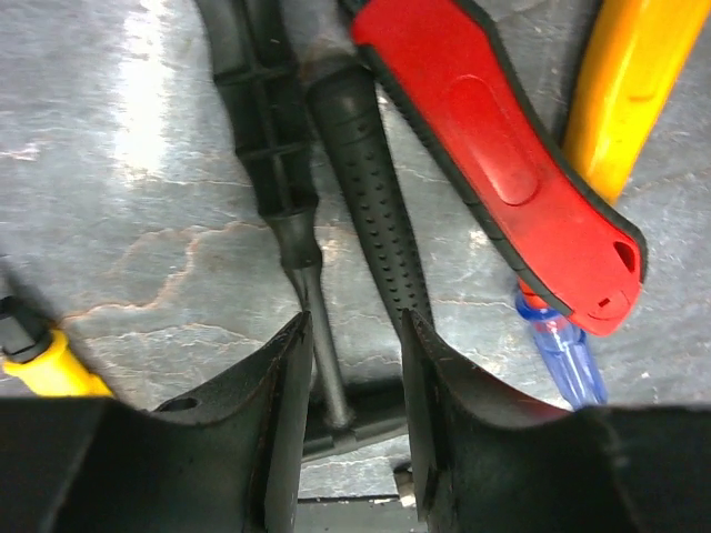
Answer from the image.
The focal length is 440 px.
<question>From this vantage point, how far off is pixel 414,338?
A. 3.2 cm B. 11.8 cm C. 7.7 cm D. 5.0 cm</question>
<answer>B.</answer>
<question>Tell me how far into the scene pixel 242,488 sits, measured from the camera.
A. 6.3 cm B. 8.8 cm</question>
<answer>A.</answer>
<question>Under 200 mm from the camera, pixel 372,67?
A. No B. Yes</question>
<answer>B.</answer>
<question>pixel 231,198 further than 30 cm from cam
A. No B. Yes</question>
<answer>A.</answer>
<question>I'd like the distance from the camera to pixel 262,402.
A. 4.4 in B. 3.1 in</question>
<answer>B.</answer>
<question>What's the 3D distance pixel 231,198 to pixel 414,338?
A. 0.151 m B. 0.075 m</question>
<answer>B.</answer>
